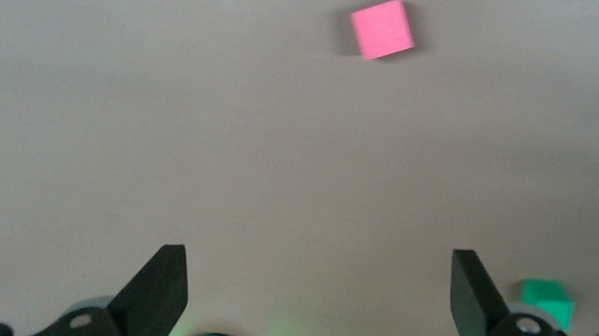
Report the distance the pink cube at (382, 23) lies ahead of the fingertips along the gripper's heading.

That'd be 38.3 cm.

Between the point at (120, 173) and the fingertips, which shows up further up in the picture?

The point at (120, 173) is further up in the picture.

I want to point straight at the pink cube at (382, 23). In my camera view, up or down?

Should be up.

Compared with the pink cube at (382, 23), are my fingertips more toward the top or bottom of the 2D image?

The fingertips are closer to the bottom edge than the pink cube at (382, 23).

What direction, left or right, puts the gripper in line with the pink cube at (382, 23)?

Right, as far as I can tell.

